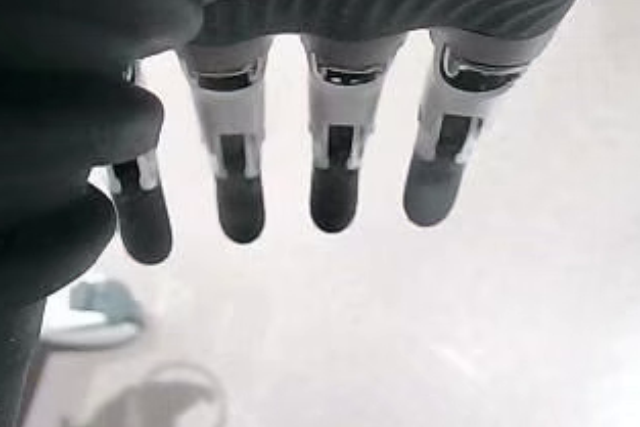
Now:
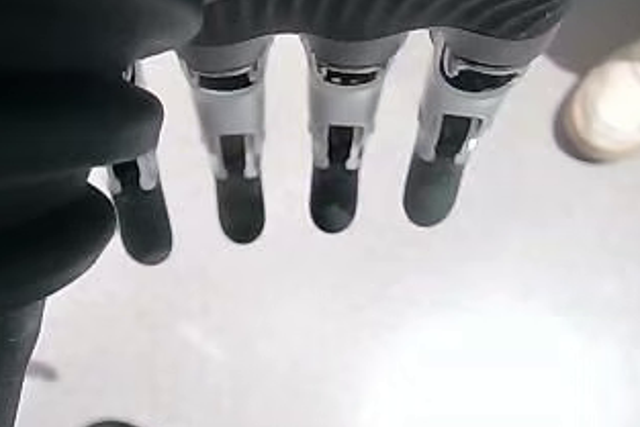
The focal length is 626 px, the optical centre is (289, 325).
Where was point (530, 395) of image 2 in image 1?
out of view
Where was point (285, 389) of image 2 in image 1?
[572, 414]
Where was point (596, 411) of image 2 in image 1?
out of view
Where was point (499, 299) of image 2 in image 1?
out of view
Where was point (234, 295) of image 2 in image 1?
[507, 318]
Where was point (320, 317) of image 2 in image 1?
[606, 336]
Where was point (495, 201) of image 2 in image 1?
out of view
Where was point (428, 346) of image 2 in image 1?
out of view
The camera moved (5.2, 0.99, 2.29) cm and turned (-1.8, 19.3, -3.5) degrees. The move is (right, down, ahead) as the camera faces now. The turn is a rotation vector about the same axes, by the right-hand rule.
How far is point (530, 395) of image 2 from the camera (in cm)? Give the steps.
In image 1: out of view, so can't triangulate
Depth by eye ≈ 58.5 cm
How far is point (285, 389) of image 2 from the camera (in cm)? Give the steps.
In image 1: (572, 414)
Lens distortion: small
Corrected for the turn = (572, 414) rotated by (1.8, -19.3, 3.5) degrees = (339, 397)
Parallax in x = 339 − 285 = 54 px
Pixels from centre = 339 − 289 = 50 px
Depth = (focal length × move right − pixels from centre × move ahead) ÷ parallax = (626 × 5.2 − 50 × 2.29) ÷ 54 = (3255.2 − 114.5) ÷ 54 = 3140.7 ÷ 54 = 58.2 cm
